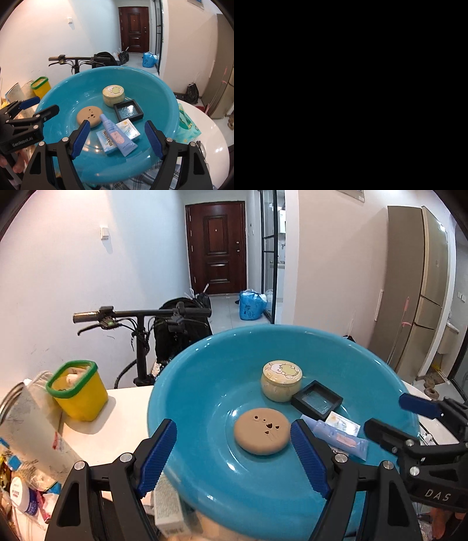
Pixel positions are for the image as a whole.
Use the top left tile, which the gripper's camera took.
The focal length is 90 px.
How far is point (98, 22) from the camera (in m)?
1.40
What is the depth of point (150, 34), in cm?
258.3
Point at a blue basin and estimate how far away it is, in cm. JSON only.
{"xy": [168, 100], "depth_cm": 16.4}
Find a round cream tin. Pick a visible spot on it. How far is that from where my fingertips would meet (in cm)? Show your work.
Where the fingertips would meet: at (117, 122), depth ≈ 12.9 cm
Round cream tin: at (113, 96), depth ≈ 26.3 cm
Forward = object depth - fingertip depth = 26.3 - 12.9 = 13.4 cm
Right of the fingertips ≈ -0.9 cm
Down from the fingertips ≈ -4.1 cm
Straight-line distance = √(forward² + right² + down²) = √(13.4² + (-0.9)² + (-4.1)²) = 14.0 cm
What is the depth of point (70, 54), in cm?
97.5
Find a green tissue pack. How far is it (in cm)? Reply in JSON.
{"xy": [185, 124], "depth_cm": 16.1}
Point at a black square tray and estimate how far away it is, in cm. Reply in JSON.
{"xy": [128, 112], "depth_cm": 24.4}
